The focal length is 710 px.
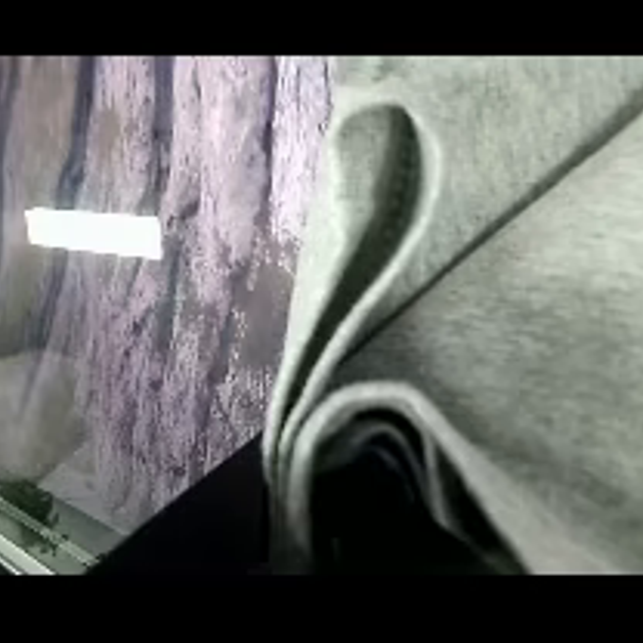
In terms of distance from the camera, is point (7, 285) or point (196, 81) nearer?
point (196, 81)

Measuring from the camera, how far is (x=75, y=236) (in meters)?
0.44

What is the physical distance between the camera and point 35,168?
46.1cm

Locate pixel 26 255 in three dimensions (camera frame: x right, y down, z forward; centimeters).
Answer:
(-20.4, -4.6, 48.2)

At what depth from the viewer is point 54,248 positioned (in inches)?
18.07

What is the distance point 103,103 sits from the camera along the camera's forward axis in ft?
1.34

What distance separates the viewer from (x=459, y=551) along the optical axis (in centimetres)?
12.7

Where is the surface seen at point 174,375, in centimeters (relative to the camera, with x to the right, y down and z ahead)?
(-8.5, 3.1, 40.5)

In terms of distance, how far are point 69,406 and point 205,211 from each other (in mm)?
195

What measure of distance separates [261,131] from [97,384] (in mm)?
210

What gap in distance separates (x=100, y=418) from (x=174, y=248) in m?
0.14

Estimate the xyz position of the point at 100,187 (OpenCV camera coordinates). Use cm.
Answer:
(-13.2, -8.0, 42.0)

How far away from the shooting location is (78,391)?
467 mm

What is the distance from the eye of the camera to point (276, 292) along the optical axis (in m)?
0.35

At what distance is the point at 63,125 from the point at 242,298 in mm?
176

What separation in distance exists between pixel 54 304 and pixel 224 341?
6.23 inches

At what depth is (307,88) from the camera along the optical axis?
1.036ft

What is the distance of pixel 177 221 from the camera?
1.257ft

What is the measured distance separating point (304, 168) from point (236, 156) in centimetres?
4.4

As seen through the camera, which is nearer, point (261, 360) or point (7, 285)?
point (261, 360)
